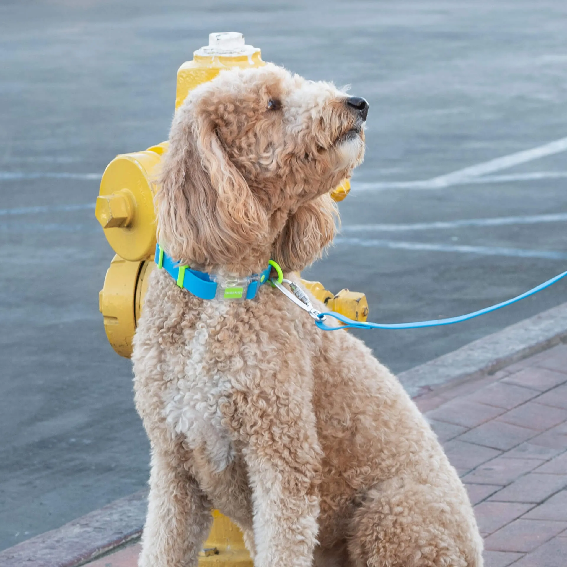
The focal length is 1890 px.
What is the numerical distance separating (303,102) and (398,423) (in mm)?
1085

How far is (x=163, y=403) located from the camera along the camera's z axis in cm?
510

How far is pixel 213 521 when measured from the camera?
603 centimetres

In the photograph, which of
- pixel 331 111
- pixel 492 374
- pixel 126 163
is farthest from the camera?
pixel 492 374

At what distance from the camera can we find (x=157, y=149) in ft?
19.6

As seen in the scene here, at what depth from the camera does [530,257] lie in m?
13.6

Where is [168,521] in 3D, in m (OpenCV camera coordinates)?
(-0.33, 0.68, 5.37)

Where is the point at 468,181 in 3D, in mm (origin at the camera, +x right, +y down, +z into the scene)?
(1675, -925, 17078)

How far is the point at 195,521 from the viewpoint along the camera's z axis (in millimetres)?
5477

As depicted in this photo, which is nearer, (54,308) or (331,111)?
(331,111)

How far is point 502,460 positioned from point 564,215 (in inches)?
301

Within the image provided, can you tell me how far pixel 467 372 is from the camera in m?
9.73

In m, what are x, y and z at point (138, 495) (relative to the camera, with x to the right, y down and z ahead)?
(-0.59, 0.86, 7.70)

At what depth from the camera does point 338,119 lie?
4.81 meters

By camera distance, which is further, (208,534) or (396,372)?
(396,372)

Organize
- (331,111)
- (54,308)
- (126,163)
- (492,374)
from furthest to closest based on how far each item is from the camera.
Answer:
(54,308) → (492,374) → (126,163) → (331,111)

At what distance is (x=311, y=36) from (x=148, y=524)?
2738 centimetres

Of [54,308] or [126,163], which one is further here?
[54,308]

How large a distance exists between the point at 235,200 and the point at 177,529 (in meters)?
1.15

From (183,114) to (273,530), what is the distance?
1.12 meters

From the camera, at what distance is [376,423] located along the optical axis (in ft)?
17.6

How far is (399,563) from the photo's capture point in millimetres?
5148

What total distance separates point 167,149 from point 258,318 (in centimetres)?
52
